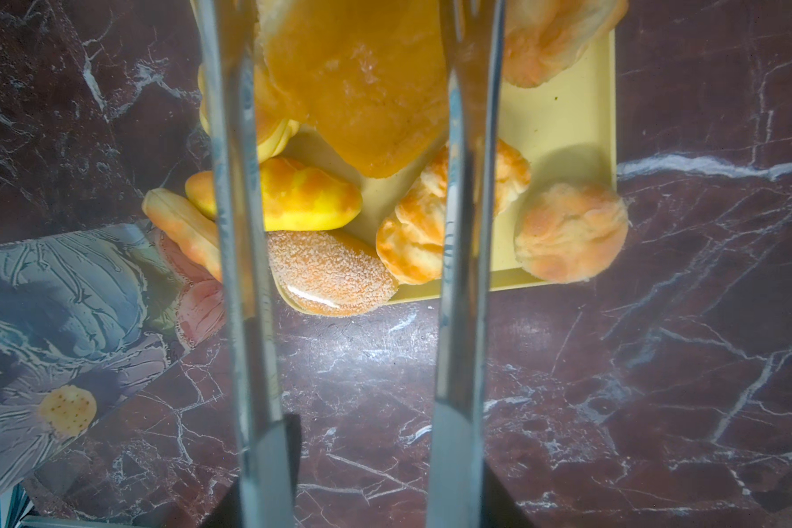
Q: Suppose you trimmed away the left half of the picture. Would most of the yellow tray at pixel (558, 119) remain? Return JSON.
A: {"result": "yes"}
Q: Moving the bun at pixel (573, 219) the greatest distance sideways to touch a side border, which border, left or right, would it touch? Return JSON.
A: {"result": "left"}
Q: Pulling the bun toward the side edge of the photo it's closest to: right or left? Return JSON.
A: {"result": "right"}
